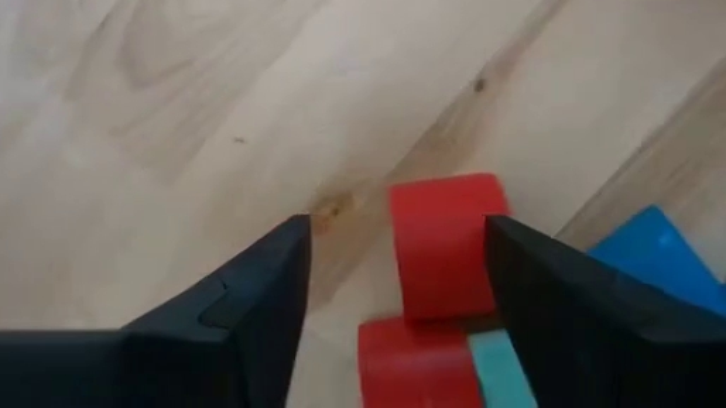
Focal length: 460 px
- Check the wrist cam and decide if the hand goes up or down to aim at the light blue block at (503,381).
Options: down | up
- down
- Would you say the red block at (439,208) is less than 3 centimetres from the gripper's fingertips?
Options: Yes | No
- Yes
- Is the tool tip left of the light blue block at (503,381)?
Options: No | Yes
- Yes
